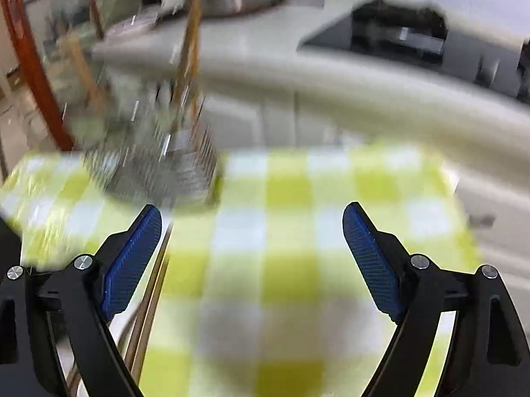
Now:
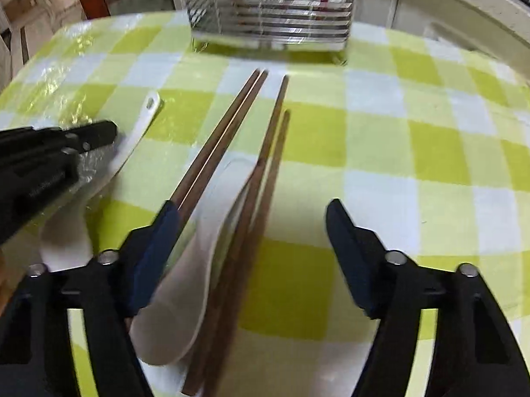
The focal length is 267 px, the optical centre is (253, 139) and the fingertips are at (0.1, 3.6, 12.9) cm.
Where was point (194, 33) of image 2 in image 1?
[105, 193]
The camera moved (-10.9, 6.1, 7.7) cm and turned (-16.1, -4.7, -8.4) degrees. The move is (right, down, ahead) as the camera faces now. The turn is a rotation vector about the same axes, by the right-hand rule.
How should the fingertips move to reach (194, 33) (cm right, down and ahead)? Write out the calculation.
In image 1: (105, 193)
Lens distortion: too large to triangulate
Estimated depth ≈ 24.7 cm
Right of the camera ≈ -5.9 cm
Down from the camera ≈ -10.6 cm
Offset = (right, down, depth) - fingertips = (-5.9, -10.6, 24.7) - (0.1, 3.6, 12.9) = (-6.0, -14.2, 11.8) cm
If I closed now, would that point be between the fingertips? no
